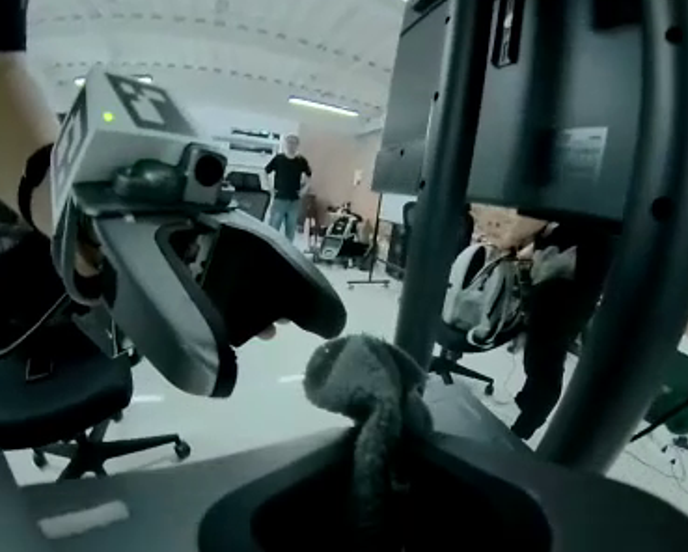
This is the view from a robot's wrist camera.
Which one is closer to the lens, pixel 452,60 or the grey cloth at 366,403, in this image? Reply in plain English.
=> The grey cloth at 366,403, I think.
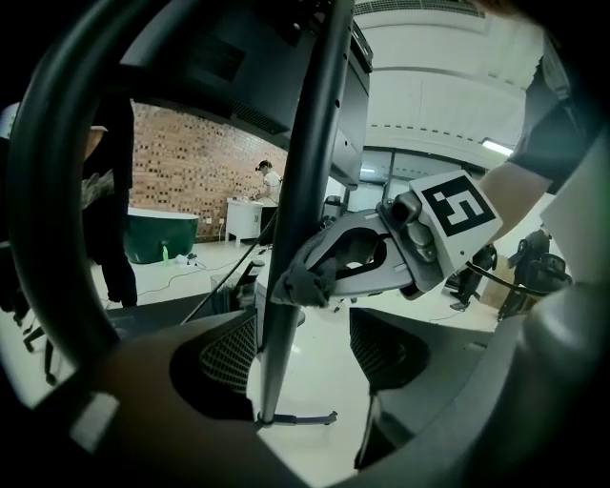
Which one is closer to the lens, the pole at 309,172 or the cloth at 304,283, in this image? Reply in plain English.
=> The cloth, I think.
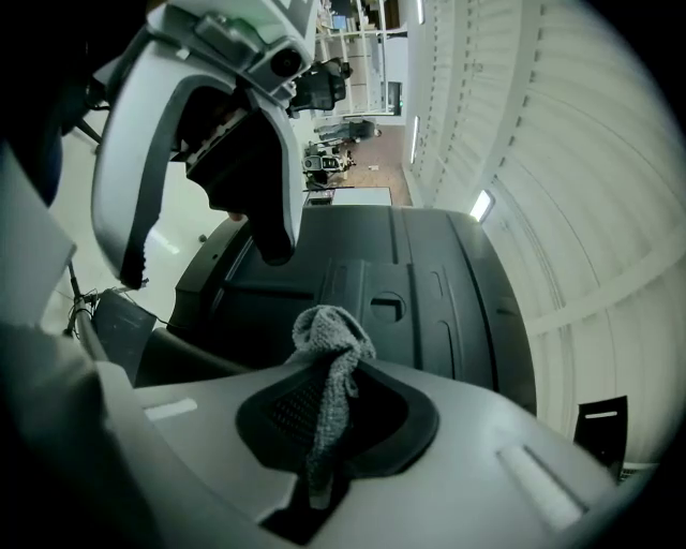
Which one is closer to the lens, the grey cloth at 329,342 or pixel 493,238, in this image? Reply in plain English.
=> The grey cloth at 329,342, I think.
